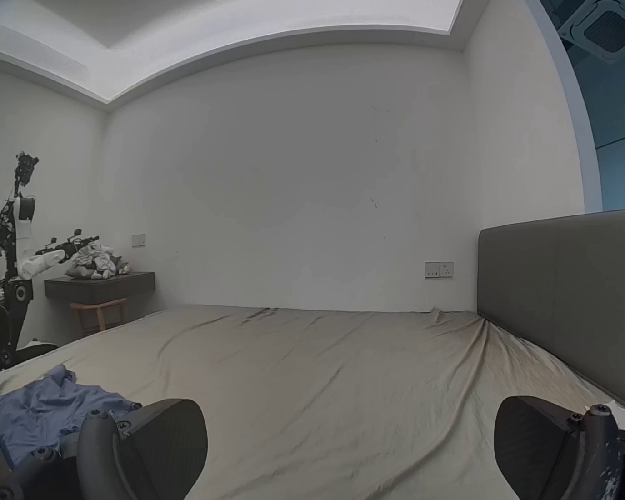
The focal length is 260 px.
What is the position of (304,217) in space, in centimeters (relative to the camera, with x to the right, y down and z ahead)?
(-5.1, -19.1, 154.2)

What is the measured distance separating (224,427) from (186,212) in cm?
157.0

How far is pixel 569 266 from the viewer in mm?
527

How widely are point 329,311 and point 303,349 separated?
1.952 ft

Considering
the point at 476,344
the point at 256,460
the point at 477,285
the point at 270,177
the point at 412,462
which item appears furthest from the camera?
the point at 270,177

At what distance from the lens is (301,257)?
5.072ft

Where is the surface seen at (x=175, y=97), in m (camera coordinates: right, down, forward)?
(-1.190, -1.280, 1.766)

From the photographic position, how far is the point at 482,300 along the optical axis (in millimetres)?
1205

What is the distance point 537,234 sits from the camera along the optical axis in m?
0.717

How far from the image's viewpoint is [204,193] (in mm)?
1682

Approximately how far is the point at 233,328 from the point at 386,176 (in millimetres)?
1179

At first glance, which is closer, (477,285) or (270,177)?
(477,285)

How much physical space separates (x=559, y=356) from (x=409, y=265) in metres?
0.961

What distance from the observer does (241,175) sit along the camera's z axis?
5.331ft

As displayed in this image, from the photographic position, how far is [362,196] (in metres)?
1.473

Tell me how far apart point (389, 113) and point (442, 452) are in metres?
1.678

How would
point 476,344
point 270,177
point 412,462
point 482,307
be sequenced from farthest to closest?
point 270,177 > point 482,307 > point 476,344 > point 412,462

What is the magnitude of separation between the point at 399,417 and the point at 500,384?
12.99 inches

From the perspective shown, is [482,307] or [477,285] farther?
[477,285]

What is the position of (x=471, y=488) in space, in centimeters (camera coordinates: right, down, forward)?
(23.7, 38.1, 23.0)

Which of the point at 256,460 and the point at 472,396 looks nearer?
the point at 256,460

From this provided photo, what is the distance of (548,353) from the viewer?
0.588 m

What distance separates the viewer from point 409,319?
1.265 metres
